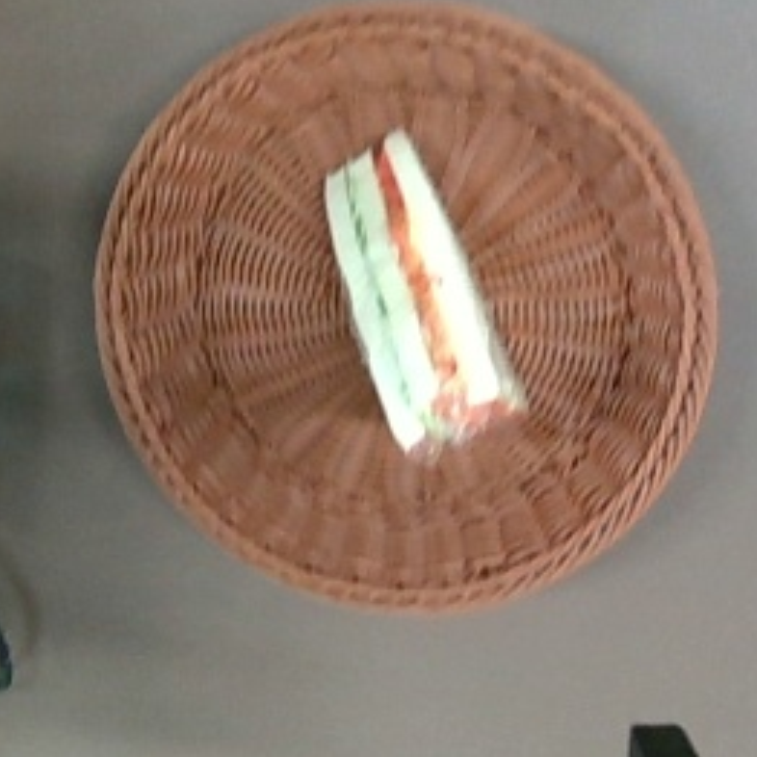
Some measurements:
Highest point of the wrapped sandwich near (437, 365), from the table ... 0.125 m
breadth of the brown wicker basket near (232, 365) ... 0.292 m
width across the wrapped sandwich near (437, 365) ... 0.055 m
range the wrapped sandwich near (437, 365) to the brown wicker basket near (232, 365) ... 0.162 m
